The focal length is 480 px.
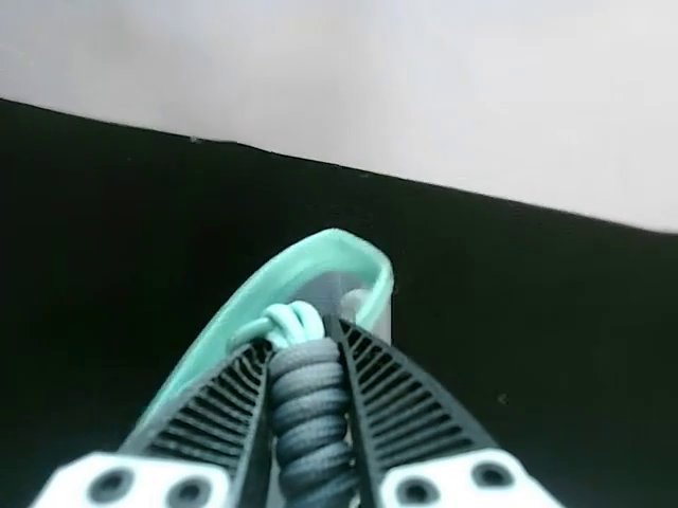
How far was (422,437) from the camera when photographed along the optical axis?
8.7cm

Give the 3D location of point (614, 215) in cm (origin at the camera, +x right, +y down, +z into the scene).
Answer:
(24.6, -3.7, 44.8)

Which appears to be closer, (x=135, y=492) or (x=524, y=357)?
(x=135, y=492)

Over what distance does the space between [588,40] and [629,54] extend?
3.3 centimetres

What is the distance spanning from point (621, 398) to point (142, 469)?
36.6cm

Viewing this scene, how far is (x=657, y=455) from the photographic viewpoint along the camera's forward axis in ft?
1.068

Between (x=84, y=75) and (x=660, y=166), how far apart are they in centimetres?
52.9

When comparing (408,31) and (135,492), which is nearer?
(135,492)

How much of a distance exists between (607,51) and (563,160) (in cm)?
9.3

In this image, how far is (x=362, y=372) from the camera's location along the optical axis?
0.109 meters

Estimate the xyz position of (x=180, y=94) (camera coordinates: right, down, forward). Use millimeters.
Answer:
(-158, -148, 444)

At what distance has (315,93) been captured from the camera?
1.374ft

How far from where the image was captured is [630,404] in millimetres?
347

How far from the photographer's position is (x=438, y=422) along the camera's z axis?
90 mm

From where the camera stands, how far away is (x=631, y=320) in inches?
15.17

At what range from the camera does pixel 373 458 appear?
0.276ft

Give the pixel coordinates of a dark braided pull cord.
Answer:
[308,407]

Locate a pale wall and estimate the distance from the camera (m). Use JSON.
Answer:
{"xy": [425, 75], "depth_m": 0.391}
